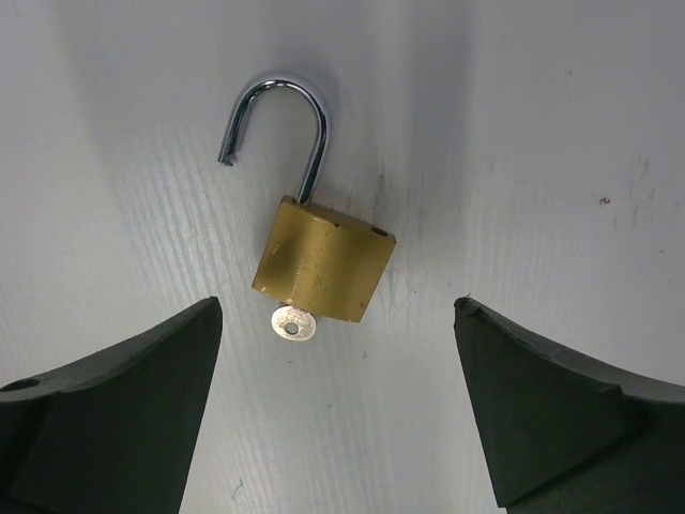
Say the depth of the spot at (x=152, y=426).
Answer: 9.4 cm.
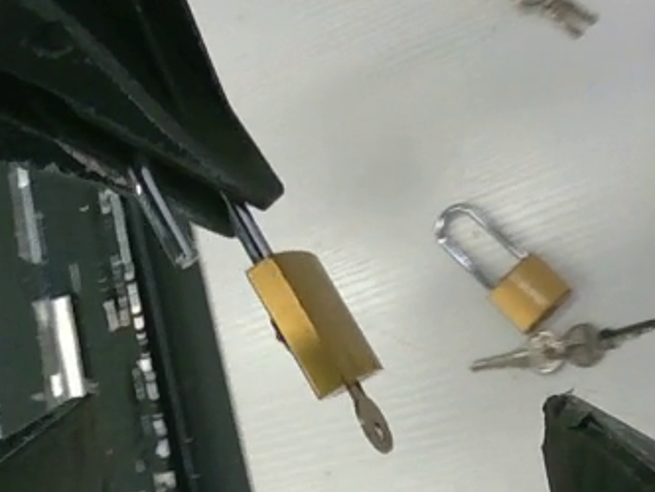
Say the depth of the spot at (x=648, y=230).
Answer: 35.2 cm.
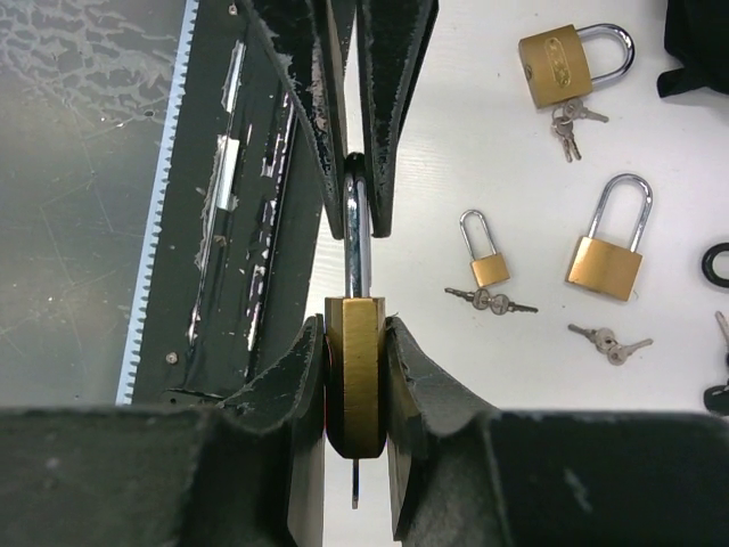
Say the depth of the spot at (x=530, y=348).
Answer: 41.8 cm.
